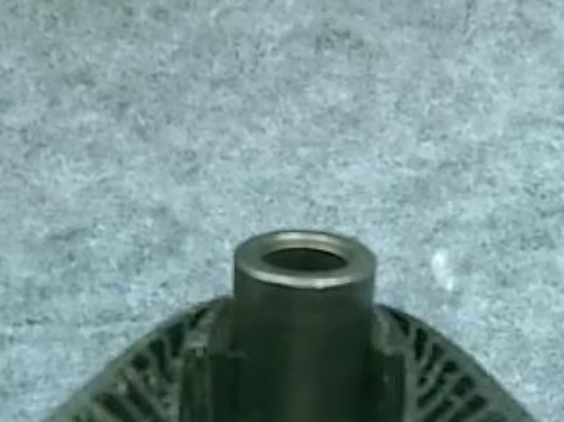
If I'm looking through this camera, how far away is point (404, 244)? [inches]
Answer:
8.0 inches
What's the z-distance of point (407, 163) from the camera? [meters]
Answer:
0.207 meters
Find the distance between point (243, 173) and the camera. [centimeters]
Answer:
21.3 centimeters
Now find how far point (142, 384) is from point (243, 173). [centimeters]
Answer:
11.0 centimeters
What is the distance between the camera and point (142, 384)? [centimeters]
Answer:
10.8 centimeters
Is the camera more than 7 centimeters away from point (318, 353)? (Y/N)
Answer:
Y
